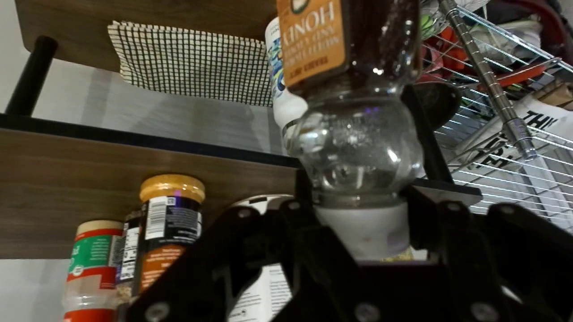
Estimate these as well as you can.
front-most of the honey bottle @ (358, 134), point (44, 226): honey bottle @ (358, 134)
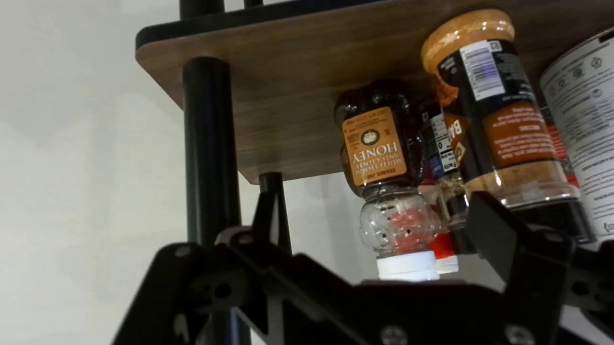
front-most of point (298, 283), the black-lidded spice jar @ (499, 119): point (298, 283)
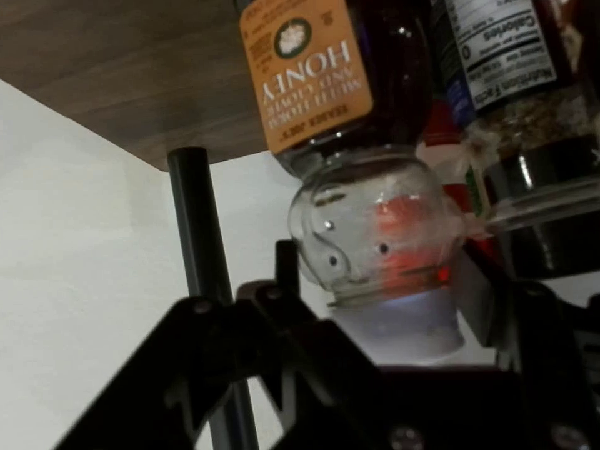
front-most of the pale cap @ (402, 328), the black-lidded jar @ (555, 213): pale cap
